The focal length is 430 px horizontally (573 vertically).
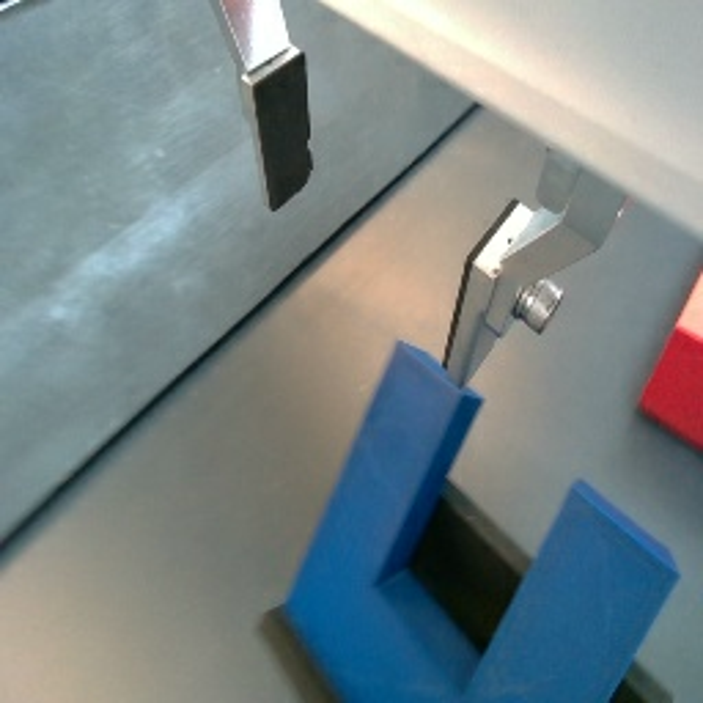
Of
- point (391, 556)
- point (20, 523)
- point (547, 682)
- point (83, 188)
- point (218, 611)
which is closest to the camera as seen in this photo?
point (547, 682)

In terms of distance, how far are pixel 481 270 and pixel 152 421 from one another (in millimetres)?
240

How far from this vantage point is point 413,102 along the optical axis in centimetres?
39.1

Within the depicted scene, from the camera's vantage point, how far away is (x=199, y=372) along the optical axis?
0.972 feet

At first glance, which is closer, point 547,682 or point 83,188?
point 547,682

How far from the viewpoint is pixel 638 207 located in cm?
32.8

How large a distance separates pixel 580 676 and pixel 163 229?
11.38 inches

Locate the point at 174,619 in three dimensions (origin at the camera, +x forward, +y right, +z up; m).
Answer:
(0.215, -0.086, -0.102)

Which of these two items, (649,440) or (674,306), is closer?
(649,440)

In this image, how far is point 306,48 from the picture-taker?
1.155 feet

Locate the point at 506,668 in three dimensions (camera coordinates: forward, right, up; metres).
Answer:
(0.133, 0.051, -0.075)

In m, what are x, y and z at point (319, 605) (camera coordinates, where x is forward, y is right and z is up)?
(0.172, -0.010, -0.077)

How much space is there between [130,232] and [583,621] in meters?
0.291

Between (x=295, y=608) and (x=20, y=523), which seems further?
(x=20, y=523)

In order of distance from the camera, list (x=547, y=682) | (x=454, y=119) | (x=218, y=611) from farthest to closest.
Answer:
(x=454, y=119)
(x=218, y=611)
(x=547, y=682)

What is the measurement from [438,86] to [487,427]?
271 millimetres

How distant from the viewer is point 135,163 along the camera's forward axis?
290 millimetres

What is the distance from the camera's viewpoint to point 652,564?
11.6 centimetres

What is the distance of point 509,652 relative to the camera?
0.133 metres

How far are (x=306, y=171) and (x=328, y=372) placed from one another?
0.119 metres

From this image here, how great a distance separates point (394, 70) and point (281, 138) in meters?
0.262

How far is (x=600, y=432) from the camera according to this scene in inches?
9.40

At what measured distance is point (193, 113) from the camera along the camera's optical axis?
309mm
